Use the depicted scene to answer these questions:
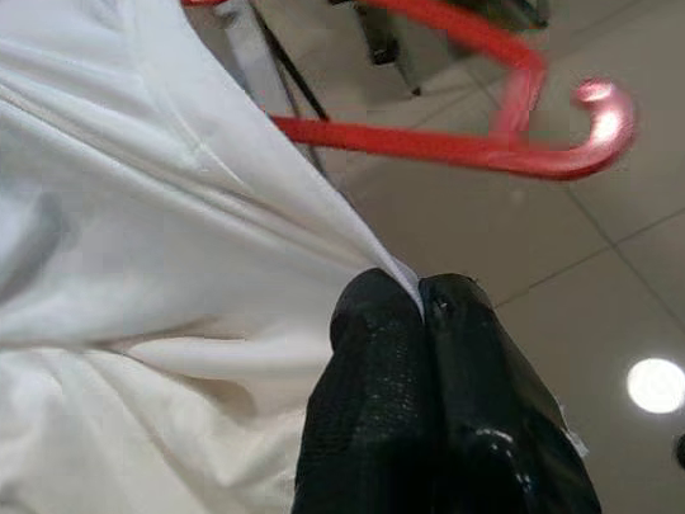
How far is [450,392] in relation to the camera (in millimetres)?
64

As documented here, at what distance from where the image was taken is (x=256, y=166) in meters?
0.106

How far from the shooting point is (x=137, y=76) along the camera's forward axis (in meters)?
0.138

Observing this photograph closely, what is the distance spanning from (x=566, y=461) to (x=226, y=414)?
0.134 meters

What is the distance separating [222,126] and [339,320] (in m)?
0.056

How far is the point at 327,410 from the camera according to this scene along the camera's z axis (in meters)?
0.064

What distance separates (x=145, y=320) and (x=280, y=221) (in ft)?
0.318

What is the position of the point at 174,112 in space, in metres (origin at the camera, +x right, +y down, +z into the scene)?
(-0.040, -0.034, 0.124)

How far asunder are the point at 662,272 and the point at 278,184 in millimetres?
935

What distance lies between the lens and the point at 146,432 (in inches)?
7.23

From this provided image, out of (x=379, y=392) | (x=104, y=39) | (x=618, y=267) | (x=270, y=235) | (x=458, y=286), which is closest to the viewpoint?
(x=379, y=392)

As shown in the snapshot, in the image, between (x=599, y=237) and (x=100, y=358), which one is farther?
(x=599, y=237)

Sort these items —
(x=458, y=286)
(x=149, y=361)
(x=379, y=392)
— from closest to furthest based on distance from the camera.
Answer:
(x=379, y=392) → (x=458, y=286) → (x=149, y=361)

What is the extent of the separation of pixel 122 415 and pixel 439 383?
158 millimetres

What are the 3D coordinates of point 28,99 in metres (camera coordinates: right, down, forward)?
(-0.097, -0.049, 0.164)

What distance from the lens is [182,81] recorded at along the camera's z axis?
12.6 centimetres

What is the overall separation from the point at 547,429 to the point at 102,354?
0.596ft

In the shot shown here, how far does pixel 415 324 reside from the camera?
7.5cm

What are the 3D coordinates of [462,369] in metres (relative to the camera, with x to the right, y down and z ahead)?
(0.016, 0.015, 0.066)

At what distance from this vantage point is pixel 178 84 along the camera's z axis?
0.126m

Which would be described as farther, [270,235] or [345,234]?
[270,235]

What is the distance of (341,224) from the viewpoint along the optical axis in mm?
89

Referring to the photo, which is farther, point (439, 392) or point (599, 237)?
point (599, 237)
